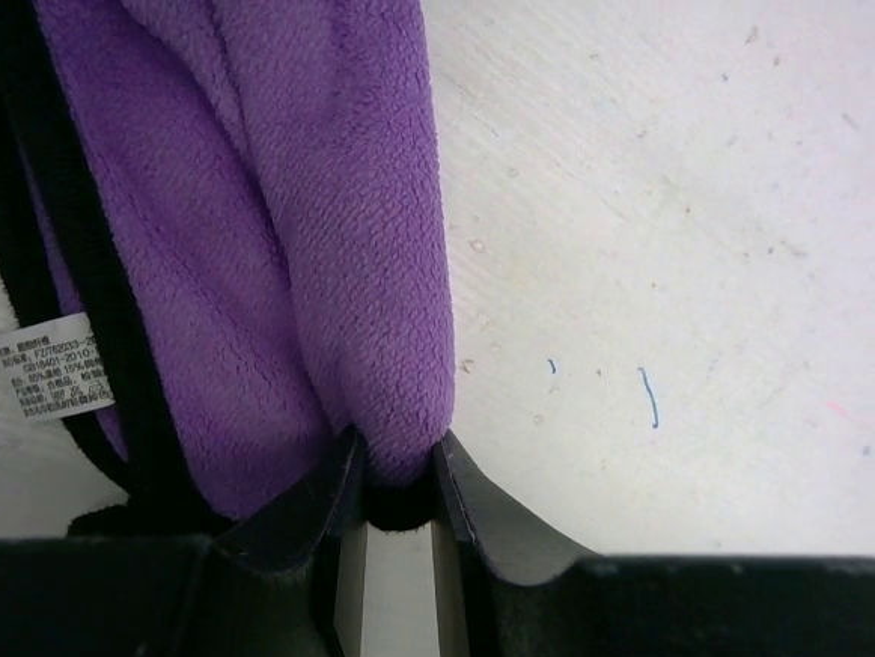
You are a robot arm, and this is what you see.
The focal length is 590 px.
Question: What's the minimum gripper opening that fits around the white tag in centimeters? Roughly is fine.
Answer: 2 cm

